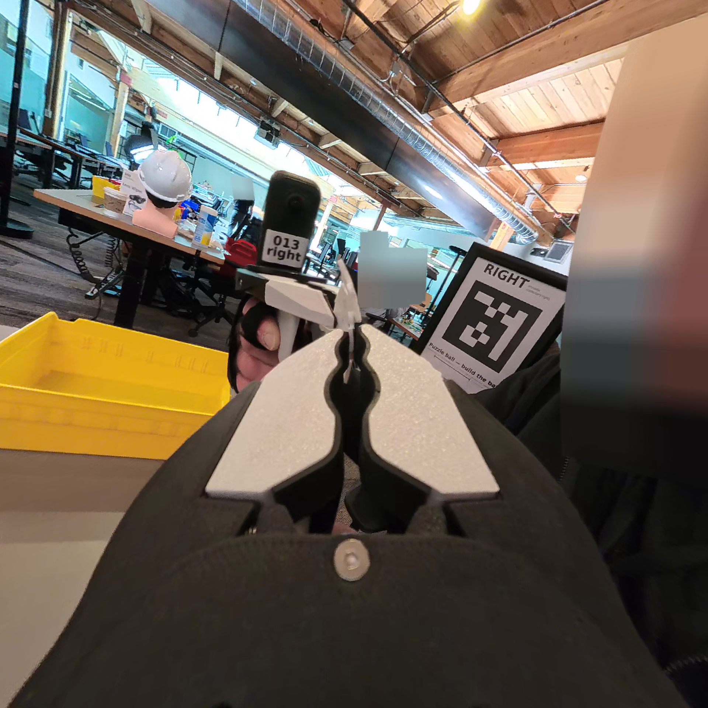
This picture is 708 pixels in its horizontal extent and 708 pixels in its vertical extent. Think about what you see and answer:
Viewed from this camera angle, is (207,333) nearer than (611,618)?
No

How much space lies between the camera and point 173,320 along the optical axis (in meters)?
2.53

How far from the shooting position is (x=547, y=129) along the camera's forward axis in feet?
12.24

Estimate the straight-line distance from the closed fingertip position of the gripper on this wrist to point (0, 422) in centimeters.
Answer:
46.7

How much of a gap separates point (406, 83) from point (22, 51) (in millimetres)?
3638

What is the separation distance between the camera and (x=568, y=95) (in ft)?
10.07

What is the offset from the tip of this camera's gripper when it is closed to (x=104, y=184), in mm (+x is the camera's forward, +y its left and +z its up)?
(1589, 1457, 976)

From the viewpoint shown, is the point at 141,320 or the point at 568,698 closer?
the point at 568,698

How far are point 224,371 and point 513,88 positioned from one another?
373.0 cm

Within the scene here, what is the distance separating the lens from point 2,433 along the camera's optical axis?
35.3 cm

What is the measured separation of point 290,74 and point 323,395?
15.221ft

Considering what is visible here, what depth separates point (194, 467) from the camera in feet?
0.22

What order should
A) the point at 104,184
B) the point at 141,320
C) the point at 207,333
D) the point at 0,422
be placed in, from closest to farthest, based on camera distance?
the point at 0,422
the point at 104,184
the point at 141,320
the point at 207,333

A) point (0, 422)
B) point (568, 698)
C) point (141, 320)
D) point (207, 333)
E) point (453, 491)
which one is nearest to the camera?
point (568, 698)

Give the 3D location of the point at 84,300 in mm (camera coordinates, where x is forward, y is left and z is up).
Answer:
(2194, 1993, 396)

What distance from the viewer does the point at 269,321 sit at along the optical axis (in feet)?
0.71

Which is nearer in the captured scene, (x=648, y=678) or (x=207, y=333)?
(x=648, y=678)

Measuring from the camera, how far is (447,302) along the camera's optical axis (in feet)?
2.32

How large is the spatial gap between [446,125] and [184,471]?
17.588ft

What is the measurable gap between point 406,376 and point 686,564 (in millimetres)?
320

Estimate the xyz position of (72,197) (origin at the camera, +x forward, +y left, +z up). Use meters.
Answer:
(1.443, 1.369, 0.762)

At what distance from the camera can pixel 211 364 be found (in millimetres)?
600

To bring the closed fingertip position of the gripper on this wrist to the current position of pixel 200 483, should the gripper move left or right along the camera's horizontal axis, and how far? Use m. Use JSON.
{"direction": "left", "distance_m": 0.034}

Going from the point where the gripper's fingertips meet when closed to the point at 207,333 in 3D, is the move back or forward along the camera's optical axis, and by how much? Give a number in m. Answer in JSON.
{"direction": "forward", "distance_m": 2.466}

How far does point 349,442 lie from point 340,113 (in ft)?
15.04

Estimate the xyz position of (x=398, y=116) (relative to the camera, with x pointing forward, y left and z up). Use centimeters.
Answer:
(348.2, -51.7, 278.2)

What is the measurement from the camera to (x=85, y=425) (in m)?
0.38
